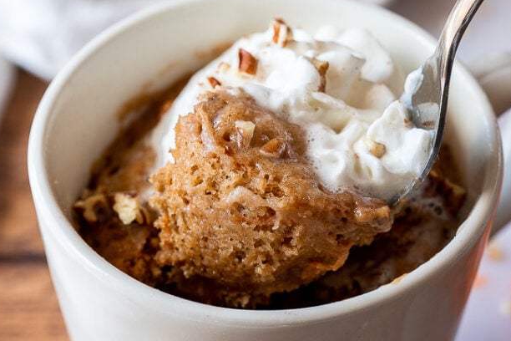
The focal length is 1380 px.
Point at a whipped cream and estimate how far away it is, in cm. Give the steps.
Location: (321, 104)
Endpoints: (208, 64), (431, 142)
Size in pixels = √((431 − 208)² + (142 − 64)²) = 236 px
Actual size ≈ 4.2 cm
Distance = focal length × actual size ÷ size in pixels = 1380 × 4.2 ÷ 236 = 24.6 cm
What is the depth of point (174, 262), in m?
0.24
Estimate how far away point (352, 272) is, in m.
0.25
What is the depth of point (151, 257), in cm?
24.8
